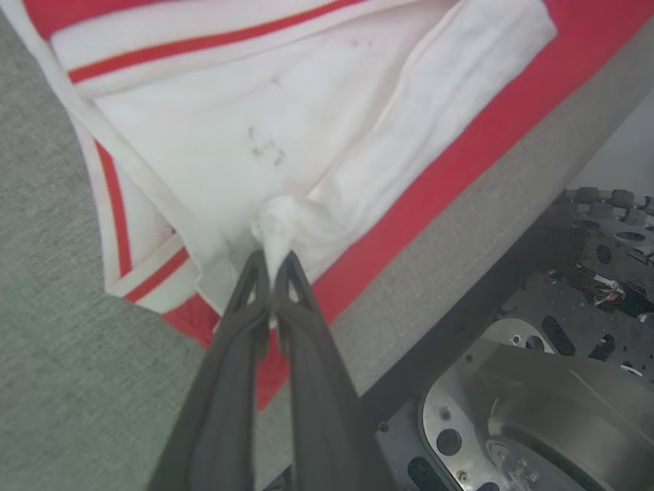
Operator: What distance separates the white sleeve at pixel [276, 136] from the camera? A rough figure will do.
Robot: 11 centimeters
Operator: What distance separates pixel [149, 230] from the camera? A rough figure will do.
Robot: 10 centimeters
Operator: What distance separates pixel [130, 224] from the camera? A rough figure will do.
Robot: 10 centimeters
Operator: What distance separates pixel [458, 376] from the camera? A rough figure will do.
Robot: 39 centimeters
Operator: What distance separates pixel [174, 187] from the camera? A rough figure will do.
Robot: 10 centimeters
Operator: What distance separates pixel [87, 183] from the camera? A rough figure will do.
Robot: 10 centimeters
